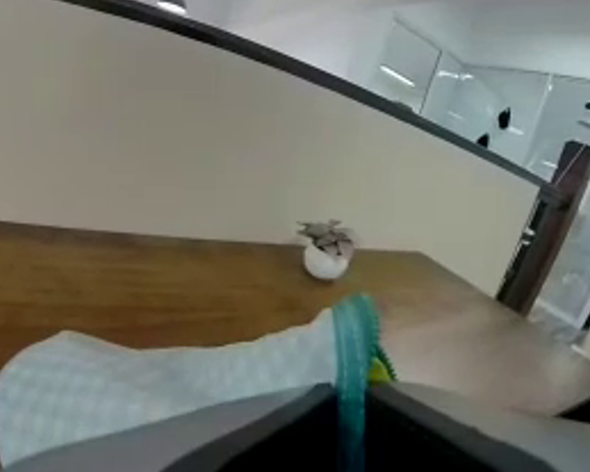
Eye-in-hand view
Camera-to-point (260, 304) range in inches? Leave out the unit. 14.7
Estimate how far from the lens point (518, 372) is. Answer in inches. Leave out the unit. 13.8
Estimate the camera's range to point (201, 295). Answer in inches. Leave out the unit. 14.1
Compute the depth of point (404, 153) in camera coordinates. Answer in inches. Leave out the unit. 23.5
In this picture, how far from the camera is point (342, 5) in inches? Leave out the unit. 119.8
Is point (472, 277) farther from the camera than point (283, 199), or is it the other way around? point (472, 277)
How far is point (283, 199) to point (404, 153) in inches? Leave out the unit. 9.8
